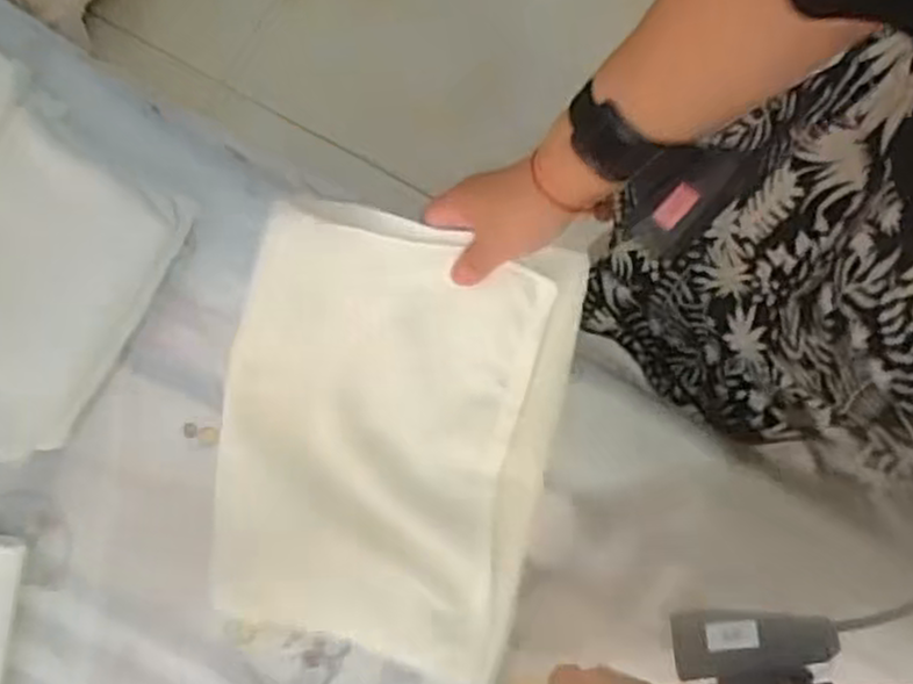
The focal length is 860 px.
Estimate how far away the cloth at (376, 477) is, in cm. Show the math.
Endpoints: (425, 225), (330, 641)
Real size ≈ 31.3 cm
Size in pixels = √((425 − 330)² + (641 − 225)²) = 427 px
Depth = focal length × real size / size in pixels = 860 × 31.3 / 427 = 63.0 cm
